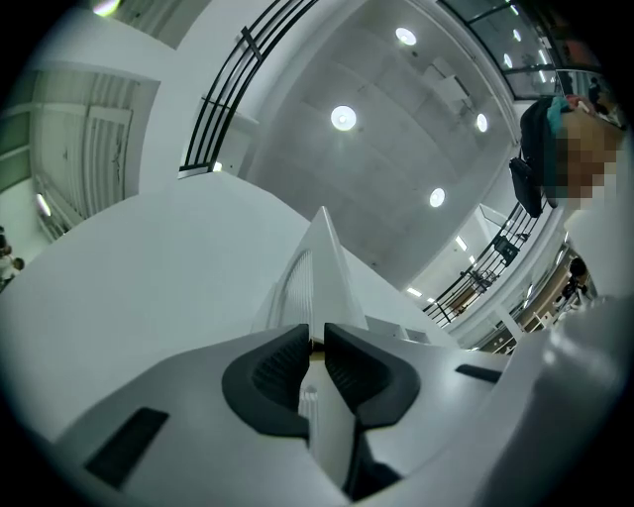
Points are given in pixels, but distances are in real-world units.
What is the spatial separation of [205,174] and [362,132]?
404.5 cm

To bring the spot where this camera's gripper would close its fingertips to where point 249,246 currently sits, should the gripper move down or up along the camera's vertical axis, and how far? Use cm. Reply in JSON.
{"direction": "up", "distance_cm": 8.4}

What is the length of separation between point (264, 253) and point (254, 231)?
0.908 ft

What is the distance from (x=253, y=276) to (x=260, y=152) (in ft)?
10.982

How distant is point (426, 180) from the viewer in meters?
3.992

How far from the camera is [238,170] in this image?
2.978 metres

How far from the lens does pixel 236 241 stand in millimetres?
945

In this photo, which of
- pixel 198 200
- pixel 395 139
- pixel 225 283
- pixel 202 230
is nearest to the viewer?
pixel 225 283

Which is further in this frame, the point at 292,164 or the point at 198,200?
the point at 292,164

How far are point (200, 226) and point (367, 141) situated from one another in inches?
180.56

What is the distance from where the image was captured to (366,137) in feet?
11.520

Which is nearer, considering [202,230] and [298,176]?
[202,230]

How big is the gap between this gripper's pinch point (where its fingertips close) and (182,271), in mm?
802

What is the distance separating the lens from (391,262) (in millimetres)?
5533

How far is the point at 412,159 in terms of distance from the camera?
374.2 centimetres

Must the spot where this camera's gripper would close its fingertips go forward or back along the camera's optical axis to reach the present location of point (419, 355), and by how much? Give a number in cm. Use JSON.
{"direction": "back", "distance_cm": 5.8}

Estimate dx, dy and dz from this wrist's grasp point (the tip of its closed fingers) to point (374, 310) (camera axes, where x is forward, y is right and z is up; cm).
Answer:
(108.4, 49.6, -46.8)

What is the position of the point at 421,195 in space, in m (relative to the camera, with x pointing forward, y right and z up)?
(4.263, 3.532, 1.855)

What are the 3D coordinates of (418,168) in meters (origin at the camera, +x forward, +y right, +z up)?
(3.852, 3.234, 2.600)

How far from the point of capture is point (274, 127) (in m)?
2.761

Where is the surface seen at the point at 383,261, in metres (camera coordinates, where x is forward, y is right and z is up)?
(5.741, 2.724, -0.467)

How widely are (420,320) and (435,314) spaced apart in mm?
3553

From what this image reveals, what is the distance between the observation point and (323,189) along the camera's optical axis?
4488mm

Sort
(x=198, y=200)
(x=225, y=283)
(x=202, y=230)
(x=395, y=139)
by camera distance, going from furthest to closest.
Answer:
(x=395, y=139) → (x=198, y=200) → (x=202, y=230) → (x=225, y=283)

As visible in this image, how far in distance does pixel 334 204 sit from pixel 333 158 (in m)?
1.428

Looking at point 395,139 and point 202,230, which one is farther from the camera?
point 395,139

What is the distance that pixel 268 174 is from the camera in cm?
399.9
